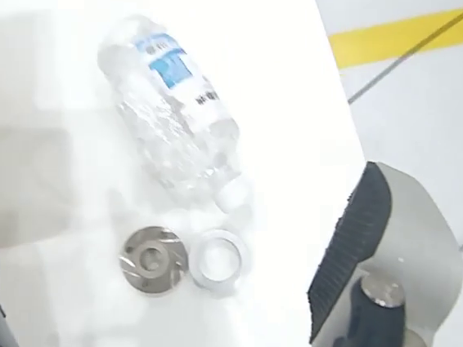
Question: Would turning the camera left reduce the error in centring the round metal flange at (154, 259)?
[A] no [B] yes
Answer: [B] yes

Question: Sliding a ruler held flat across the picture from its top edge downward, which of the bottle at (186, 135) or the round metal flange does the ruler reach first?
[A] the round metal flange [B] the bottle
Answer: [B] the bottle

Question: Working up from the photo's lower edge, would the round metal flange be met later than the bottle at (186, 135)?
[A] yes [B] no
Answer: [B] no

